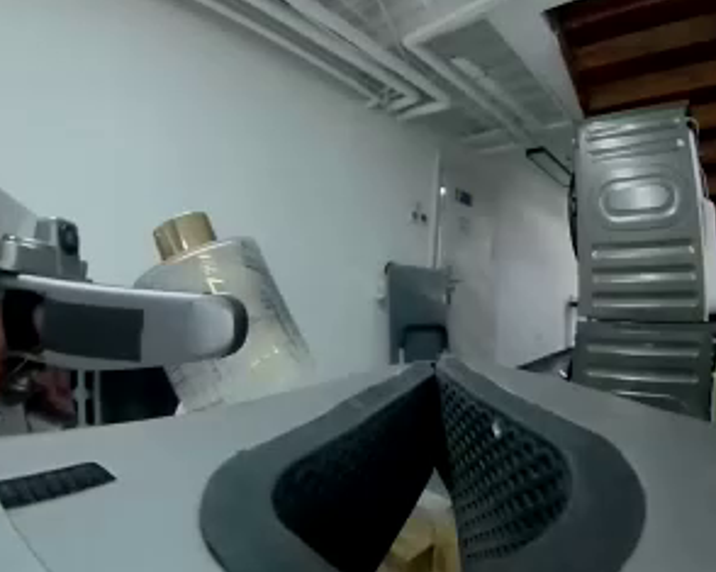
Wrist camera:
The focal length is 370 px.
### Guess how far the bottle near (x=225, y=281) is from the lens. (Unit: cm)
15.8 cm.

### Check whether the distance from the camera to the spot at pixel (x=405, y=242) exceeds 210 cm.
Yes.

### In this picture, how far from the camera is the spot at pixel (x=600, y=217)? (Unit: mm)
1184 mm.

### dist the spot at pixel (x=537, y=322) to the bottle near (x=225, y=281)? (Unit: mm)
4489 mm.

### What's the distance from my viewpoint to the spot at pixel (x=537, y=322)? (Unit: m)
4.081 m.

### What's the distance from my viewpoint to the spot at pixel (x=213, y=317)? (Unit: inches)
5.4 in.

